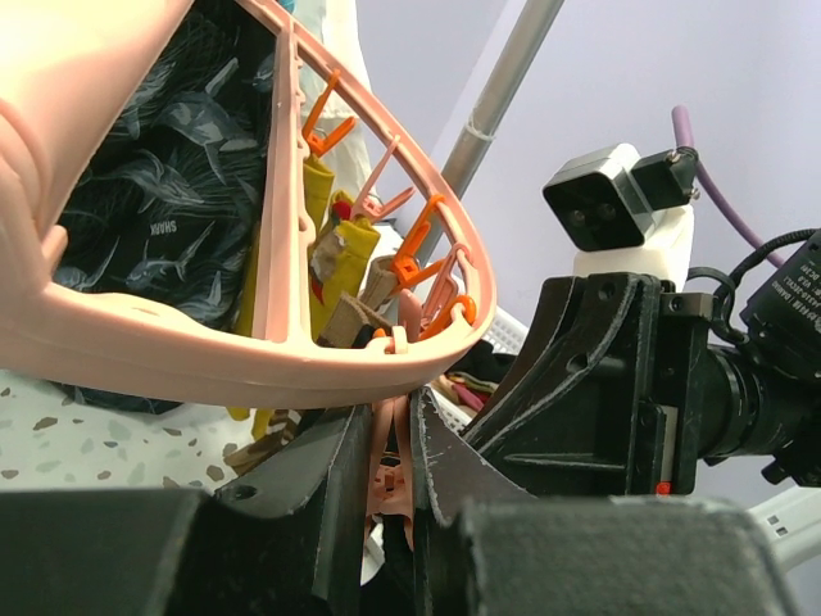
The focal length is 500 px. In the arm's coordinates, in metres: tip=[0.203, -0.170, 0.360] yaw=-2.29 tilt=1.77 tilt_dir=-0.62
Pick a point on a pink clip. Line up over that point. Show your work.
Pink clip: at (391, 481)
Going straight down, the gripper lands at: (391, 395)
Gap right in the image: about 0.006 m
Gap up in the image: about -0.022 m
Image right, in the arm's axes = (cos(yaw), sin(yaw)) = (cos(-2.29), sin(-2.29)) = (-0.659, -0.752)
Image up, in the arm's axes = (-sin(yaw), cos(yaw)) = (0.752, -0.659)
Move = gap right * image right + gap up * image up = 0.006 * (-0.659, -0.752) + (-0.022) * (0.752, -0.659) = (-0.020, 0.010) m
New position = tip + move = (0.203, -0.170) + (-0.020, 0.010) = (0.183, -0.160) m
Length of the move = sqrt((-0.020)^2 + 0.010^2) = 0.022 m
Lined up to begin with (within 0.02 m)? 0.022 >= 0.02, so no
